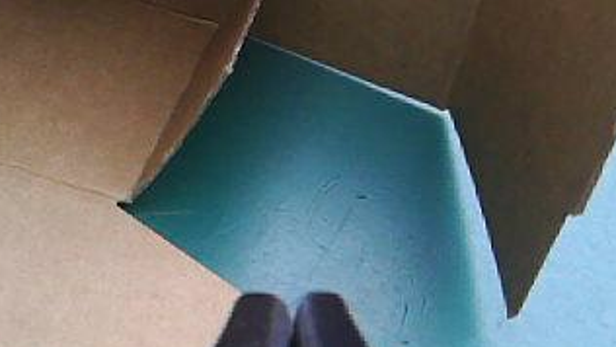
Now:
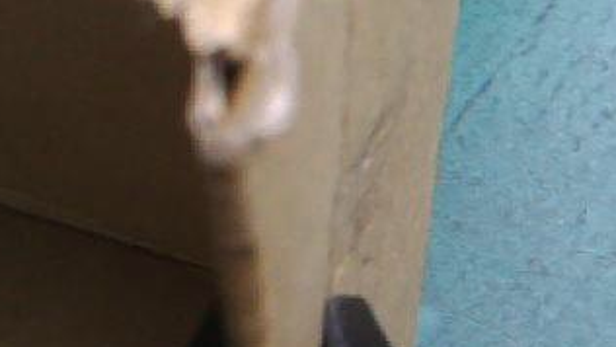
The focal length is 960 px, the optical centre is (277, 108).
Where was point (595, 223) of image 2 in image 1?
out of view
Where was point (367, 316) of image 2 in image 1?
on the gripper
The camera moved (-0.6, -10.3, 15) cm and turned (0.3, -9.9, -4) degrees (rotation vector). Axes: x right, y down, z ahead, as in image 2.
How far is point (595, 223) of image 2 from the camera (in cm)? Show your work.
In image 1: out of view, so can't triangulate
Depth ≈ 27.8 cm
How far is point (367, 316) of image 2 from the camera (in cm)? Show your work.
In image 1: it moves with the camera, so can't triangulate
Depth ≈ 11.1 cm
